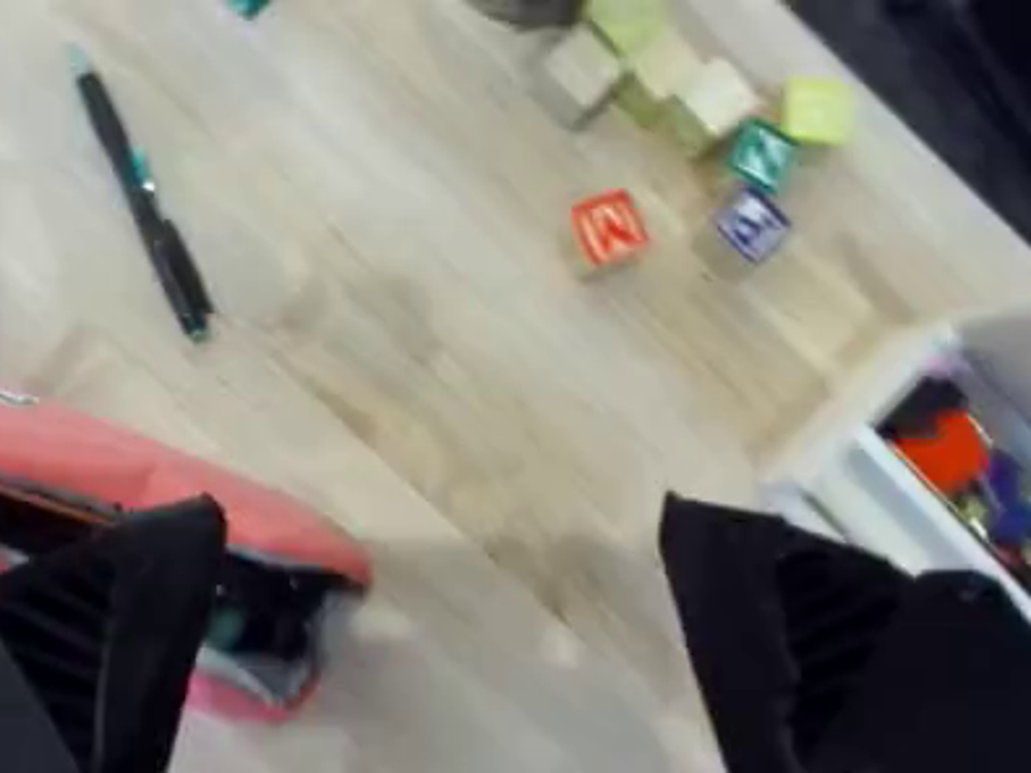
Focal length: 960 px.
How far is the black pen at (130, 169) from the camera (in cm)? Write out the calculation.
Physical size ≈ 14.6 cm
Edge pixels: (78, 50), (205, 337)
Size in pixels = √((205 - 78)² + (337 - 50)²) = 314 px
Depth = focal length × physical size / size in pixels = 960 × 14.6 / 314 = 44.6 cm
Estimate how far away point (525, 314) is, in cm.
46.2
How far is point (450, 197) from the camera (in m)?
0.461
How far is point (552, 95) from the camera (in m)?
0.455
